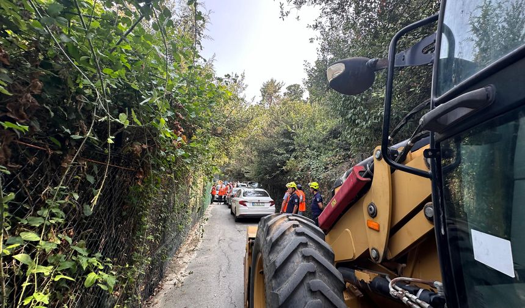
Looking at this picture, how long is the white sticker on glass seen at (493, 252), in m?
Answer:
Estimated 0.256 m.
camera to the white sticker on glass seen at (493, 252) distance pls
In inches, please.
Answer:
I'd say 49.4 in.
